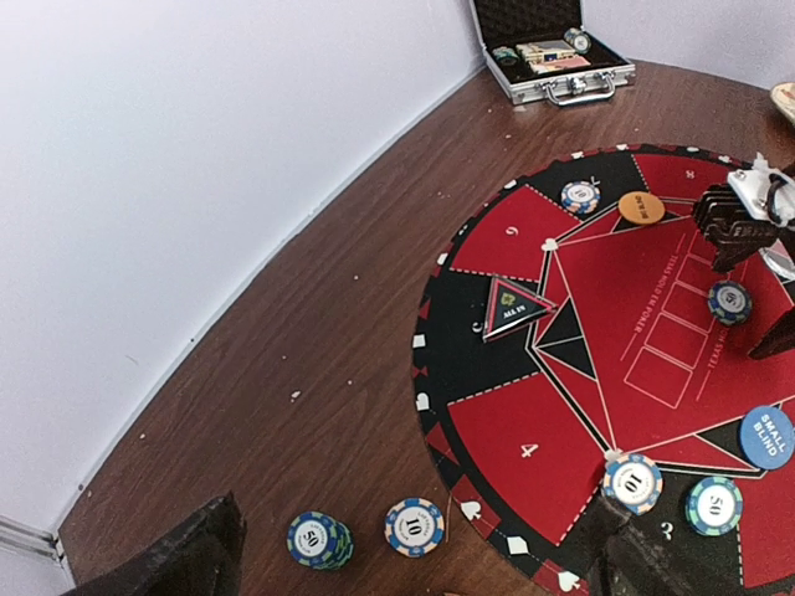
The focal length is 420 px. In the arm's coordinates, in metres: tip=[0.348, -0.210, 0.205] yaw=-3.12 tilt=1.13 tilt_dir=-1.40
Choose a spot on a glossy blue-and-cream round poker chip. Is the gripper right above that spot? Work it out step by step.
Glossy blue-and-cream round poker chip: pixel (415, 522)
Where the gripper would land: (502, 567)
Offset right in the picture ≈ -0.054 m
Offset up in the picture ≈ 0.034 m
Picture right, in the arm's axes = (cos(yaw), sin(yaw)) = (cos(-3.12), sin(-3.12)) = (-1.000, -0.022)
Picture up, in the arm's axes = (-sin(yaw), cos(yaw)) = (0.022, -1.000)
Move = offset right × picture right + offset up × picture up = -0.054 × (-1.000, -0.022) + 0.034 × (0.022, -1.000) = (0.055, -0.033) m
Goal = tip + move = (0.348, -0.210) + (0.055, -0.033) = (0.403, -0.243) m
Distance to move = √(0.055² + (-0.033)²) = 0.064 m
Lined up (within 0.02 m)? 0.064 ≥ 0.02, so no
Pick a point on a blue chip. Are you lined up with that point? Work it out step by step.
Blue chip: pixel (765, 428)
Where the gripper would land: (502, 567)
Offset right in the picture ≈ 0.204 m
Offset up in the picture ≈ 0.055 m
Picture right, in the arm's axes = (cos(yaw), sin(yaw)) = (cos(-3.12), sin(-3.12)) = (-1.000, -0.022)
Picture up, in the arm's axes = (-sin(yaw), cos(yaw)) = (0.022, -1.000)
Move = offset right × picture right + offset up × picture up = 0.204 × (-1.000, -0.022) + 0.055 × (0.022, -1.000) = (-0.203, -0.059) m
Goal = tip + move = (0.348, -0.210) + (-0.203, -0.059) = (0.145, -0.269) m
Distance to move = √((-0.203)² + (-0.059)²) = 0.211 m
Lined up (within 0.02 m)? 0.211 ≥ 0.02, so no
